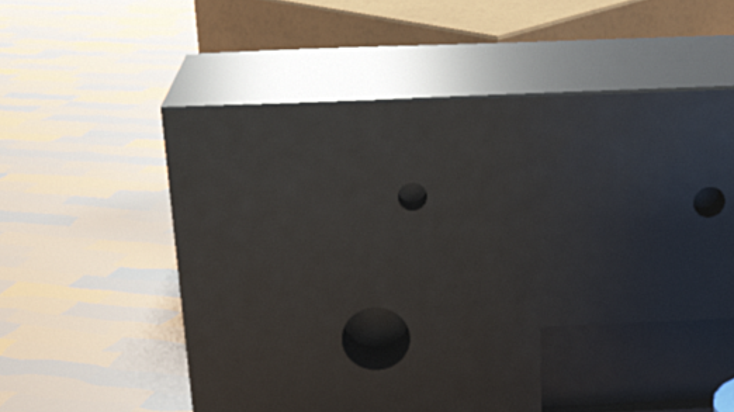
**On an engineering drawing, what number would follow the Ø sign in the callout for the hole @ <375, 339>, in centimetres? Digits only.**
1.1

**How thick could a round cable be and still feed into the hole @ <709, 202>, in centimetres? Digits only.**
0.5

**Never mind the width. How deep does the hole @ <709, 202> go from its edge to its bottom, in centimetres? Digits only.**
0.5

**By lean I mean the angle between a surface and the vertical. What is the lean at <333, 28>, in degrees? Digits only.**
0

